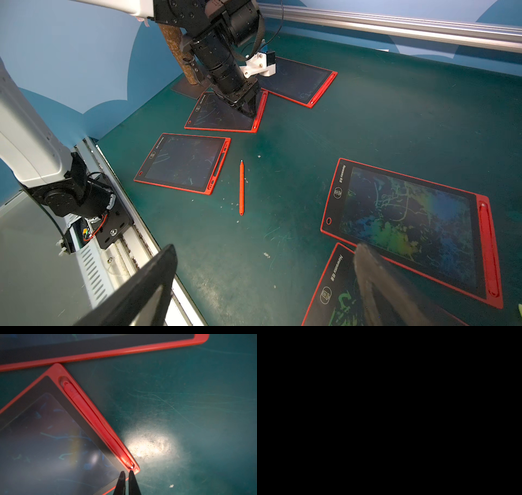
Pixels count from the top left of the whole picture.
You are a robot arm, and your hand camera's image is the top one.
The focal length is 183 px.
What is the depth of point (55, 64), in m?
0.470
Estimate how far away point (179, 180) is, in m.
0.435
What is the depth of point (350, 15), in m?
0.509
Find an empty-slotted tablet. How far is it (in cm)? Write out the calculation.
Pixel: (181, 163)
Edges: (177, 189), (187, 135)
Size in the image = sqrt((187 - 177)**2 + (189 - 135)**2) = 55 px
Real size ~ 14.8 cm
Distance = focal length * real size / size in the image = 183 * 14.8 / 55 = 49.2 cm
